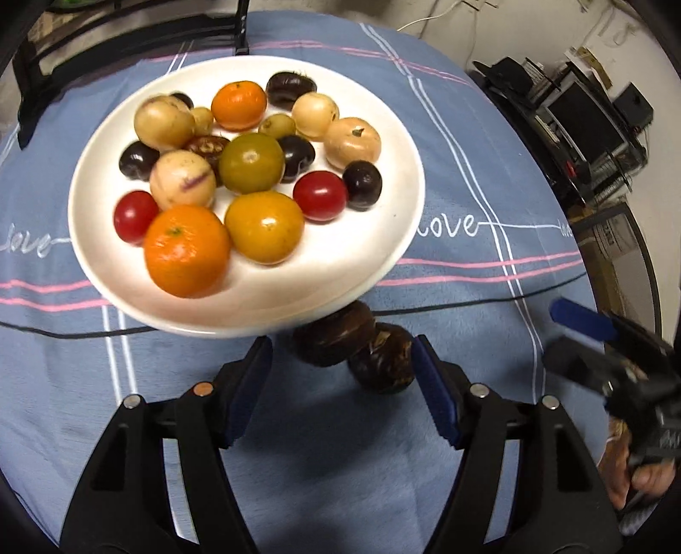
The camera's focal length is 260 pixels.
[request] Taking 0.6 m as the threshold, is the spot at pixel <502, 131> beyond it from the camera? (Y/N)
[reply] N.
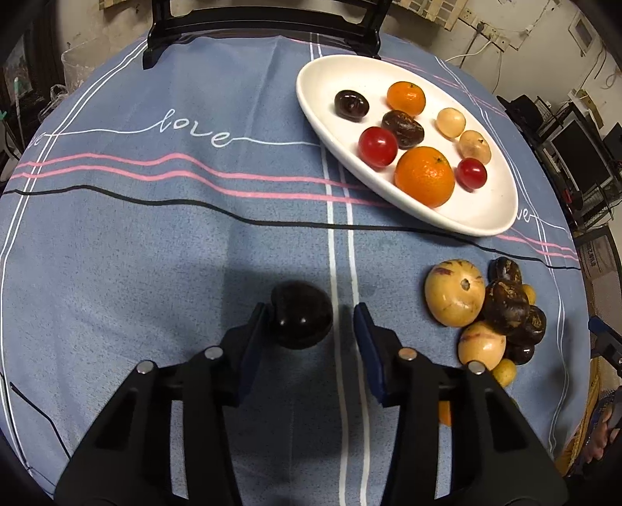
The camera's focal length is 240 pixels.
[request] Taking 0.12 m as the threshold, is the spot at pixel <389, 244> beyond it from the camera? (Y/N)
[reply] Y.
